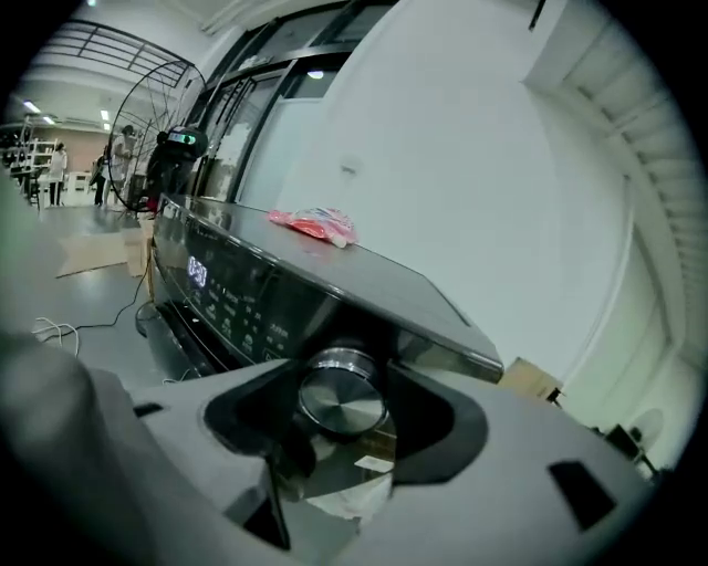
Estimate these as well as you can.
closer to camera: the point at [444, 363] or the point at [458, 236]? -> the point at [444, 363]
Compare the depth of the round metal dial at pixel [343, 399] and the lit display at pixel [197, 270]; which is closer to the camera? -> the round metal dial
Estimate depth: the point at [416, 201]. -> roughly 732 millimetres
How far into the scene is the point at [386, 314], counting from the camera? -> roughly 104 millimetres
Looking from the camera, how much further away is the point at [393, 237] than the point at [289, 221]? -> roughly 483 millimetres
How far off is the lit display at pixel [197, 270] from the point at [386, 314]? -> roughly 179 millimetres
